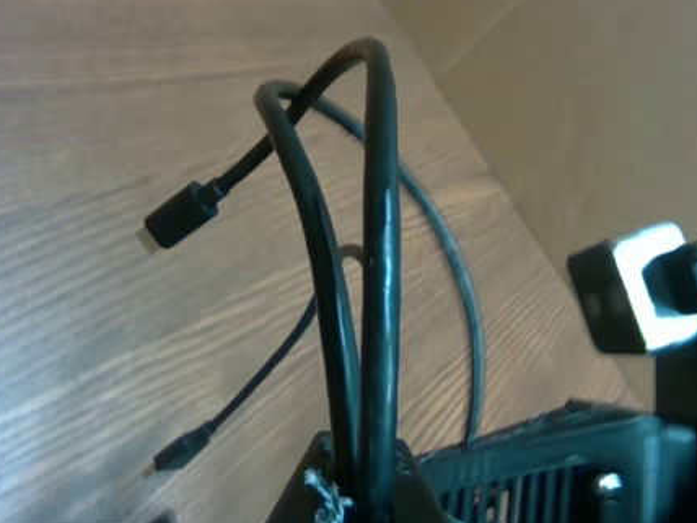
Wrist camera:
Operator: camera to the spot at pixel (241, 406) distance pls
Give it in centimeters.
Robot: 40 centimeters
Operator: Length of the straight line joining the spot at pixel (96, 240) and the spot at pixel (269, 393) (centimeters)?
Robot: 17 centimeters
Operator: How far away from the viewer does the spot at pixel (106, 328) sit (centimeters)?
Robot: 36 centimeters
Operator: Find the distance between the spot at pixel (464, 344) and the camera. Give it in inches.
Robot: 23 inches
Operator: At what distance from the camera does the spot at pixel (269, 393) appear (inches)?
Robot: 16 inches
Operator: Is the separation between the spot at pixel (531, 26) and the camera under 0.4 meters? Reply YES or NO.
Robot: NO
